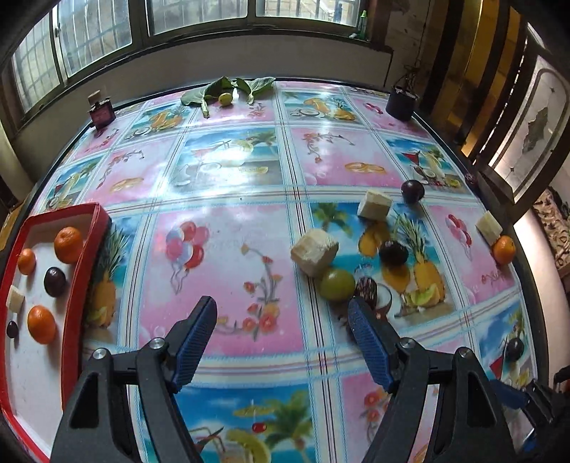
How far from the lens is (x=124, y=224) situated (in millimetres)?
183

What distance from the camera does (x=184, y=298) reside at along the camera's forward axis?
15.0cm

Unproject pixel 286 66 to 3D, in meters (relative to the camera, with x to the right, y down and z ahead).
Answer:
(0.018, -0.923, 0.894)

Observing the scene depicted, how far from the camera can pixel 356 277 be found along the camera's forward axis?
16.7 centimetres

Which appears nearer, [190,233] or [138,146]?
[190,233]

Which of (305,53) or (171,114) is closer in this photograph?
(171,114)

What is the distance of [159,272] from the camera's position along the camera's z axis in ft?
0.522

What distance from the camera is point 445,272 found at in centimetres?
17.1

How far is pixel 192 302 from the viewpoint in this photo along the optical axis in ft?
0.489

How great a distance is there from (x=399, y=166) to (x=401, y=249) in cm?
15.3

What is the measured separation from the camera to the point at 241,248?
6.92 inches

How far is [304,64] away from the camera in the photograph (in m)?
0.890

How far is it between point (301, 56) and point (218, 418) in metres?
1.318

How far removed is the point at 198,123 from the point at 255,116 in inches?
3.60

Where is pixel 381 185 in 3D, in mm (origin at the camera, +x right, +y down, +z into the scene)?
(112, -63, 227)

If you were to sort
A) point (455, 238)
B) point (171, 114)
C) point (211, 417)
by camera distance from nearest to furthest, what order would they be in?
point (211, 417), point (455, 238), point (171, 114)

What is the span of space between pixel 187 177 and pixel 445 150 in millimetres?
432
